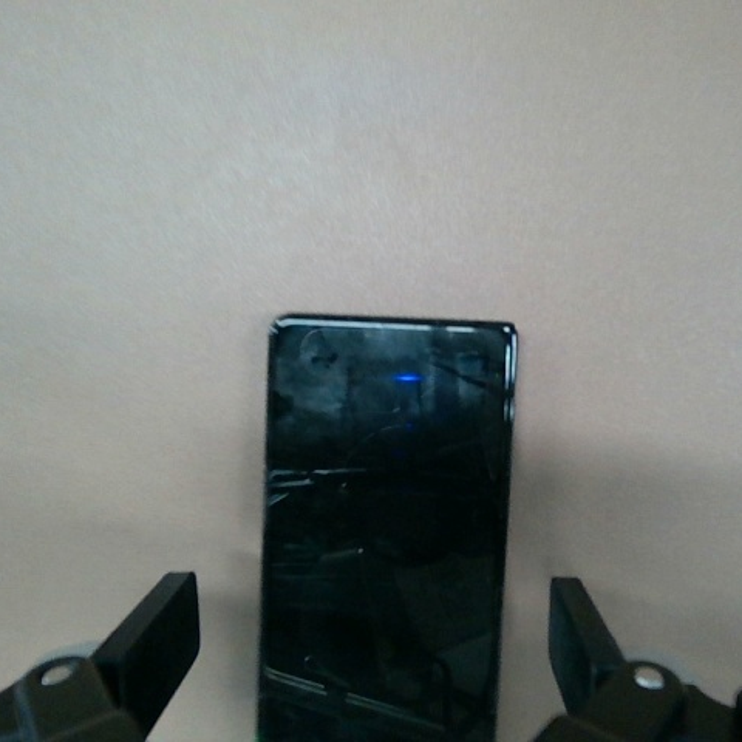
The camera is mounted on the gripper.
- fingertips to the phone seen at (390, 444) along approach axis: 1.5 cm
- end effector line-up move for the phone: 0.2 cm right, then 3.8 cm up
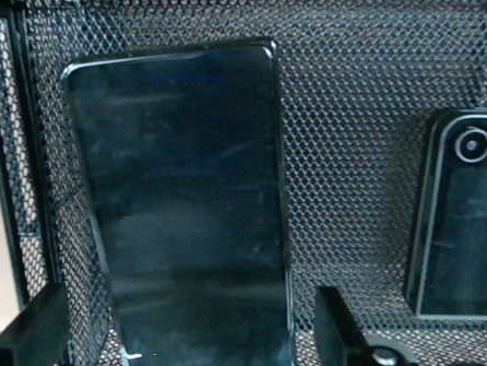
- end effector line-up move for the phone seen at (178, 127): 0.4 cm left, then 6.7 cm up
